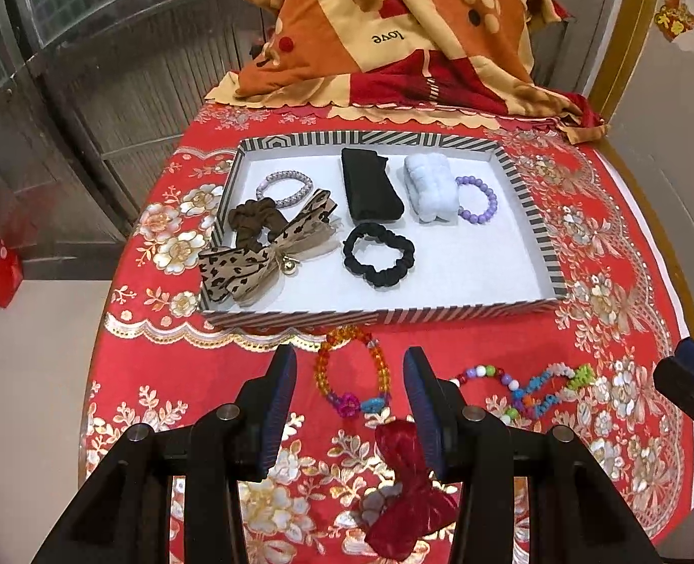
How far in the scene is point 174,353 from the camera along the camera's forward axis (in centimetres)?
25.3

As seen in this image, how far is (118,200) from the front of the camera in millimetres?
997

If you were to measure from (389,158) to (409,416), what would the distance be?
0.296 m

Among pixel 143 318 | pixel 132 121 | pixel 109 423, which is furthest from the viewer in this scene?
pixel 132 121

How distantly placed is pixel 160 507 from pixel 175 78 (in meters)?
0.927

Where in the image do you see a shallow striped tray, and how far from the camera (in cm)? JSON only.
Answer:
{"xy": [503, 256], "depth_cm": 30.0}

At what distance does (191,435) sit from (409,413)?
0.198 meters

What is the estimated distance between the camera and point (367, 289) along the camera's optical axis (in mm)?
282

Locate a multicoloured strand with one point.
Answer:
[529, 391]

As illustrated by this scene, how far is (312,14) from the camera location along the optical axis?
388 millimetres

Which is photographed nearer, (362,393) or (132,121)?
(362,393)

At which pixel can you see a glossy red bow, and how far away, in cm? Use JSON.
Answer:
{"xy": [403, 497], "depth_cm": 18.0}

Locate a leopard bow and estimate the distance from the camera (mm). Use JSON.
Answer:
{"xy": [257, 259], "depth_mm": 267}

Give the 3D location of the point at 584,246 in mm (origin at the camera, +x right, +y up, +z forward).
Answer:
(303, 46, 311)

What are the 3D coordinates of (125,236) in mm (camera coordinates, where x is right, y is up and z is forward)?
(-995, 204, 1135)

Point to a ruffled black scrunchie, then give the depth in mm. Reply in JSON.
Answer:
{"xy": [378, 254], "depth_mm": 300}

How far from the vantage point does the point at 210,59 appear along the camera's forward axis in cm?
58.5

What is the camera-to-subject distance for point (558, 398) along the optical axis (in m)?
0.222

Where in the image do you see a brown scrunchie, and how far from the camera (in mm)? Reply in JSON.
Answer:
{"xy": [257, 219], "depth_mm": 292}

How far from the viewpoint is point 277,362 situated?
10.7 centimetres

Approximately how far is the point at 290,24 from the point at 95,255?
1534 mm

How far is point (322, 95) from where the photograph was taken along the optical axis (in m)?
0.429

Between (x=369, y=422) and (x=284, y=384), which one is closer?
(x=284, y=384)
